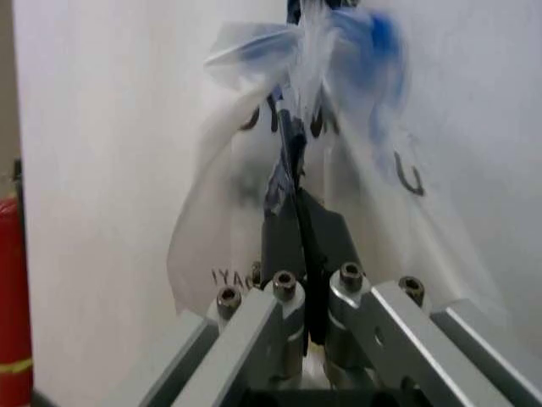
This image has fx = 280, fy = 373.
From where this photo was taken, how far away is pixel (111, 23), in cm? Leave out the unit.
47.8
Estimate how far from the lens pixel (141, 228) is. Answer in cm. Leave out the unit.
46.4
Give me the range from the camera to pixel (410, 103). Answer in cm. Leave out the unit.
26.3
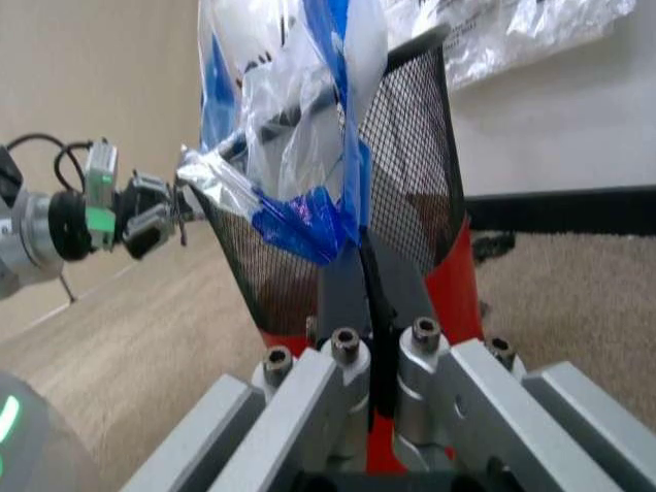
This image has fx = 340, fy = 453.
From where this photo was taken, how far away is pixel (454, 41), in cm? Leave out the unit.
45.2
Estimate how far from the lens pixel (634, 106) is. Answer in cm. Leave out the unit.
38.1
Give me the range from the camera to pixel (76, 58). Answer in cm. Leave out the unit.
188.7
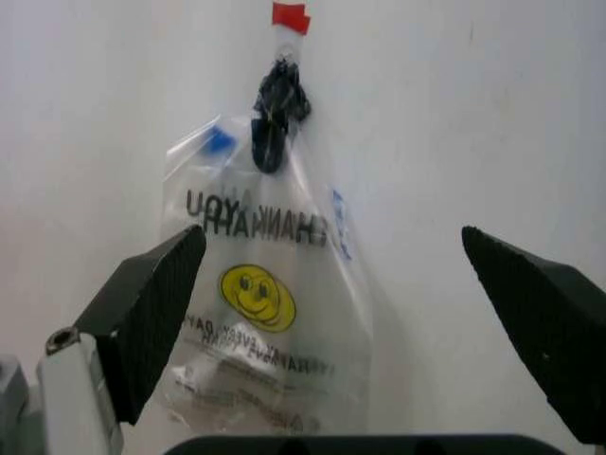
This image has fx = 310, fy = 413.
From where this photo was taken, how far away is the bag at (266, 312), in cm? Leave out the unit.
44.5
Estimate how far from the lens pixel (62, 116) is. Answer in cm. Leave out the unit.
54.0
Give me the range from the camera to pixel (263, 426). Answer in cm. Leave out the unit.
43.8
